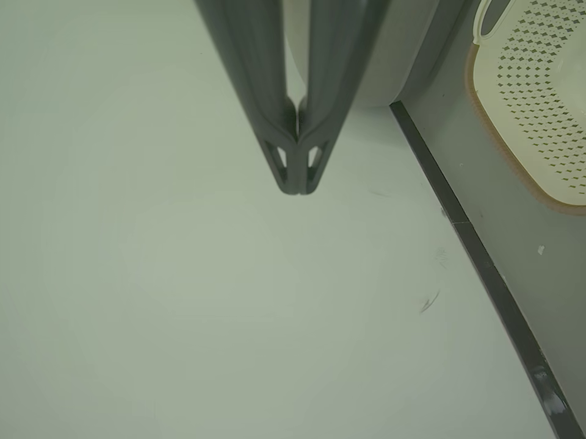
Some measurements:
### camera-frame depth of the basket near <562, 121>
about 40.8 cm

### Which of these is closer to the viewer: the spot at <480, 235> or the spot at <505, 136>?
the spot at <505, 136>

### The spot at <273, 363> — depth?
about 46.9 cm

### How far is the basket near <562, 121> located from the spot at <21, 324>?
about 82.7 cm

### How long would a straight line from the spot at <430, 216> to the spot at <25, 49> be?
about 100.5 cm

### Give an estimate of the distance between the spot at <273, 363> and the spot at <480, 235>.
about 51.3 cm

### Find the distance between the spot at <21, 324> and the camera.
about 40.7 cm

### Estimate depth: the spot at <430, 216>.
about 68.3 cm

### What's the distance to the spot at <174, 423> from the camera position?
about 40.2 cm

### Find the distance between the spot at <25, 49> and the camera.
about 65.4 cm

